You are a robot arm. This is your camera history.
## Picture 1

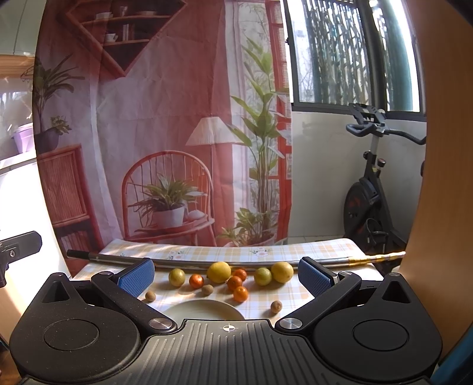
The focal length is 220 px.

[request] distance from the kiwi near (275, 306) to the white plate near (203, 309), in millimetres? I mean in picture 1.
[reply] ~163 mm
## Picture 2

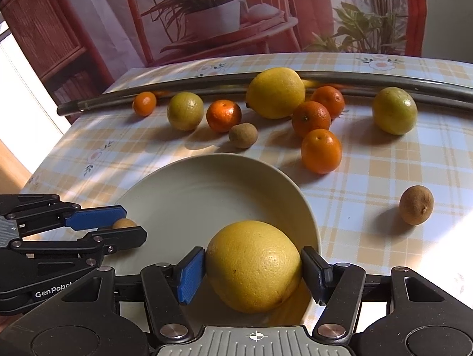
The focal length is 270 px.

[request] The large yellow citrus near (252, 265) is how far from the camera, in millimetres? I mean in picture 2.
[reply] ~118 mm
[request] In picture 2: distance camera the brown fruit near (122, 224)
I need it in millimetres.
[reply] ~208 mm
